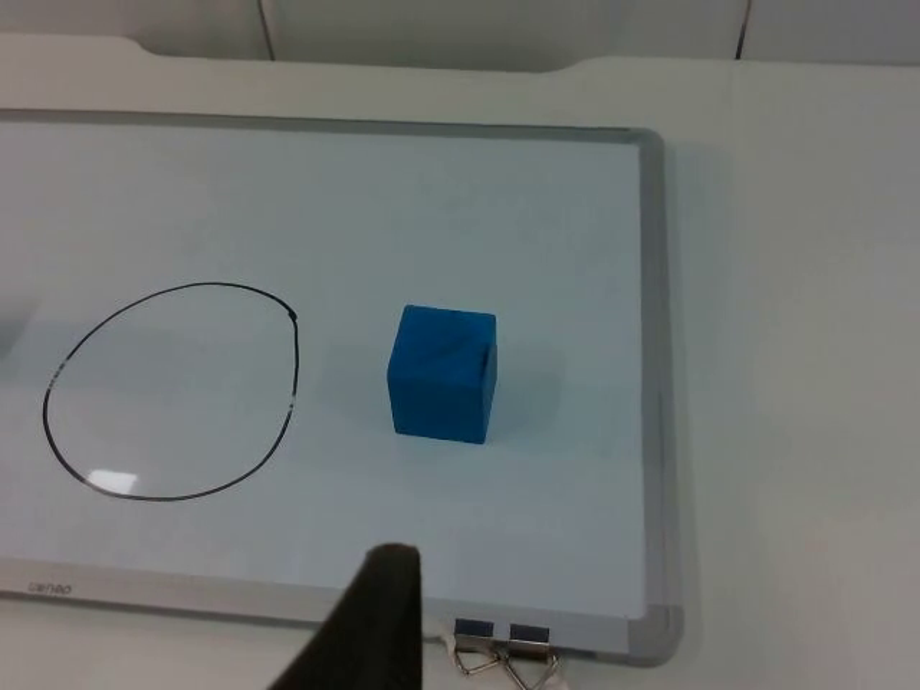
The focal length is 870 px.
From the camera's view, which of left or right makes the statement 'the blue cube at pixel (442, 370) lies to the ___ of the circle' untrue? left
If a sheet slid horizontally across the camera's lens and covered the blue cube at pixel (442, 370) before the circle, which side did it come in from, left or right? right
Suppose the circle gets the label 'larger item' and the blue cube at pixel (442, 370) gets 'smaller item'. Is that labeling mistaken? no
